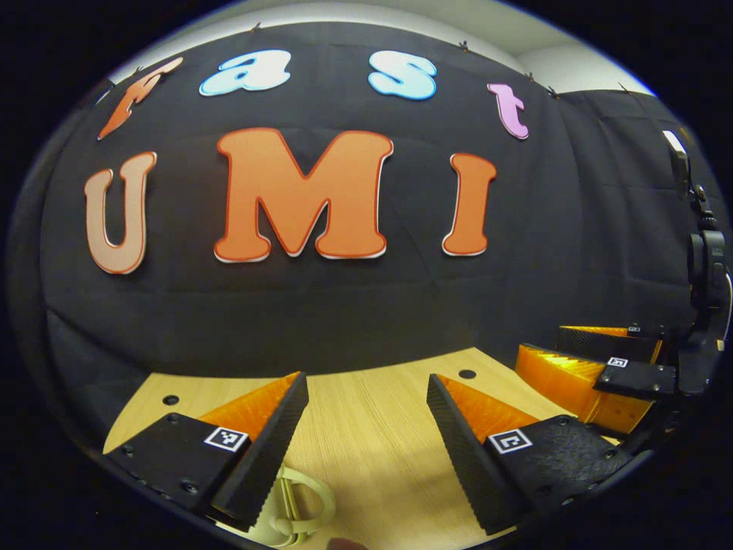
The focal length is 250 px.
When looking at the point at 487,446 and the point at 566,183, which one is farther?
the point at 566,183

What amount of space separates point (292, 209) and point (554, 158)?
930 millimetres

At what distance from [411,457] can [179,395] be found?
0.64 meters

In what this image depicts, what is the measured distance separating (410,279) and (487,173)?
39.8cm

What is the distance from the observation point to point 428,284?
61.3cm

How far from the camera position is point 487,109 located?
0.49 meters

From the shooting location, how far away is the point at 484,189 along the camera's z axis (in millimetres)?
569

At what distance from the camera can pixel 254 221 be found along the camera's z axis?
450mm

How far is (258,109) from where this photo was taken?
1.224 ft

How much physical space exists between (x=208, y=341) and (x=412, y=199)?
25.14 inches

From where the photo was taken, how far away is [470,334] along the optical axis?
0.72 metres

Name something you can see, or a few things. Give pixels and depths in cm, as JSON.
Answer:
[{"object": "wooden table", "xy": [370, 428], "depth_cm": 43.9}]

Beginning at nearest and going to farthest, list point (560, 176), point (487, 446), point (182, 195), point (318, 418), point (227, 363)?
point (487, 446) → point (182, 195) → point (318, 418) → point (227, 363) → point (560, 176)

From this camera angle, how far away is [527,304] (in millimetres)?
758

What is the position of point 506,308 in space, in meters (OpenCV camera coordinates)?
(0.479, 0.130, 0.732)

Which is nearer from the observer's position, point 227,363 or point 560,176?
point 227,363

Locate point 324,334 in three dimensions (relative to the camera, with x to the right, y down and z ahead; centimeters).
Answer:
(-10.6, 16.9, 58.5)

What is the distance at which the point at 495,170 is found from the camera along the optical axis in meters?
0.56
